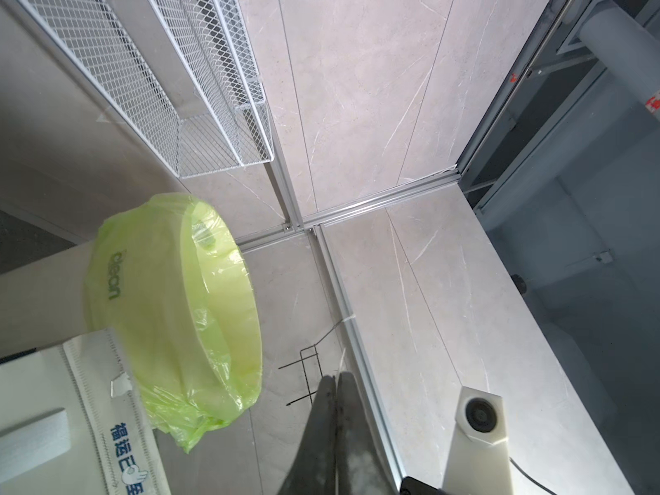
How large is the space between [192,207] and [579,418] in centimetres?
89.2

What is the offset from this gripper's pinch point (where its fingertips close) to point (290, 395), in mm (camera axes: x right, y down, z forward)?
(-99, 292, 600)

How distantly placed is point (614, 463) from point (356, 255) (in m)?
0.707

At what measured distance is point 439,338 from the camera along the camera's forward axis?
2.365 ft

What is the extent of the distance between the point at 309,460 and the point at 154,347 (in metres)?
0.262

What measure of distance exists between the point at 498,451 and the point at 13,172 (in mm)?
670

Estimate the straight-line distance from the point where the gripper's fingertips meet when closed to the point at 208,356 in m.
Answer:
0.226

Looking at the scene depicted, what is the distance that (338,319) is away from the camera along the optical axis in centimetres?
75.2

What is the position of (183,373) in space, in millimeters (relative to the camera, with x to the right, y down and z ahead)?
(-141, 114, 276)

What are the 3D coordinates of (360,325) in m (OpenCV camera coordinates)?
(0.084, 0.193, 0.745)

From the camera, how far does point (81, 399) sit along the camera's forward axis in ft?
0.662

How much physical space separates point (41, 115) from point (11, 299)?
0.228m

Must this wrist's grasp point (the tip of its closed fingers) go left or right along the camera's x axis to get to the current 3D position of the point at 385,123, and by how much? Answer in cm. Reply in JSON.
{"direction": "right", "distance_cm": 11.7}

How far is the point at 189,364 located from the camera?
0.904 feet

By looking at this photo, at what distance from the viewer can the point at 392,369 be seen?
70.3 cm

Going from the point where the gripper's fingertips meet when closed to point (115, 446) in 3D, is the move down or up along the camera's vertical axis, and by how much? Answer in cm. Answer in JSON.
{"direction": "down", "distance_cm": 8.7}

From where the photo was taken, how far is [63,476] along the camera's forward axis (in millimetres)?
199

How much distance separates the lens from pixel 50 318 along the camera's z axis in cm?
27.4

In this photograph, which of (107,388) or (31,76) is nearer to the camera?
(107,388)

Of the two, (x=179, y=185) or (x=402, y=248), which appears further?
(x=402, y=248)

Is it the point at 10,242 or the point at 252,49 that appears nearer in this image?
the point at 252,49

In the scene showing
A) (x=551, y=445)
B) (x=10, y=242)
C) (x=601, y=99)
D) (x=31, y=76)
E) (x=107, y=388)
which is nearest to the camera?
(x=107, y=388)

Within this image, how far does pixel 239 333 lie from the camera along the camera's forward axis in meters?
0.490

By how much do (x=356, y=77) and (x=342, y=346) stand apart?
576 mm

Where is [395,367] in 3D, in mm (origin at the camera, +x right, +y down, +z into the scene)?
(167, 282, 705)

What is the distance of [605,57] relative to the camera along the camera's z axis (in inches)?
57.03

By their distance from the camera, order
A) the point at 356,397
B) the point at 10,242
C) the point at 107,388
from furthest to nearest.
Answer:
the point at 10,242 → the point at 107,388 → the point at 356,397
